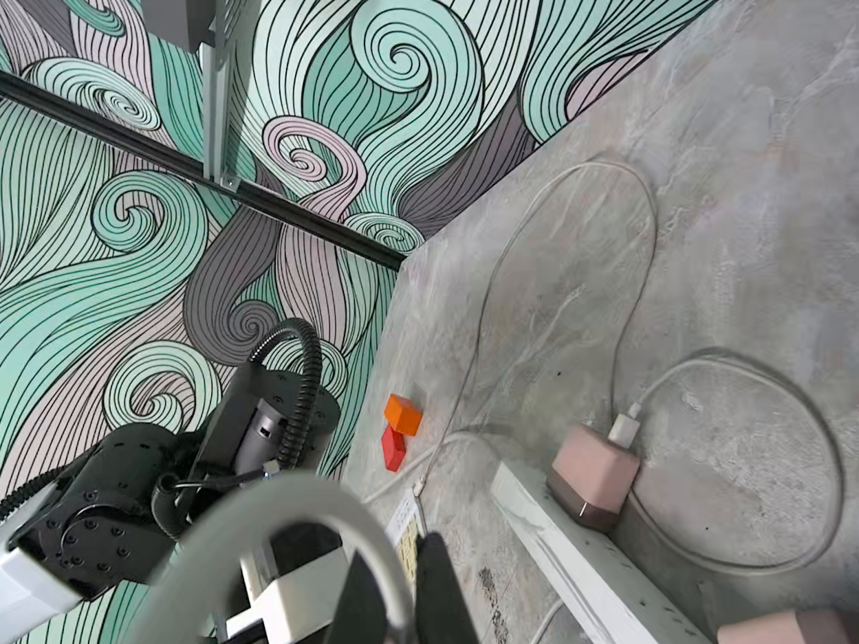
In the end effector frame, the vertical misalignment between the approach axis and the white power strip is 131 millimeters down.
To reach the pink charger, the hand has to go right.
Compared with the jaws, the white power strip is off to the right.
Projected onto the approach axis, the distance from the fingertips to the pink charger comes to 133 millimeters.
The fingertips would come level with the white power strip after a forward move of 91 millimeters.
